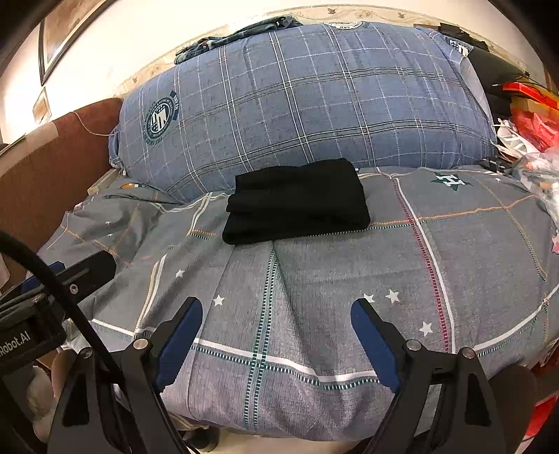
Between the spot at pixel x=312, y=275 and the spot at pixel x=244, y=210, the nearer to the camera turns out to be the spot at pixel x=312, y=275.
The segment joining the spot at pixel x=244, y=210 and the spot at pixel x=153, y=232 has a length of 33.4 centimetres.
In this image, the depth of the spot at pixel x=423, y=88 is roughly 36.4 centimetres.
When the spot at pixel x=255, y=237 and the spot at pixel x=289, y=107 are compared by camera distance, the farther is the spot at pixel x=289, y=107.
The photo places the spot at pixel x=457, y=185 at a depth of 32.0 centimetres.
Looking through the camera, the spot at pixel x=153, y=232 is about 50.5 centimetres away.
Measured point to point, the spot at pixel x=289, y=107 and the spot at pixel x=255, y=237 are 36.1 centimetres apart.
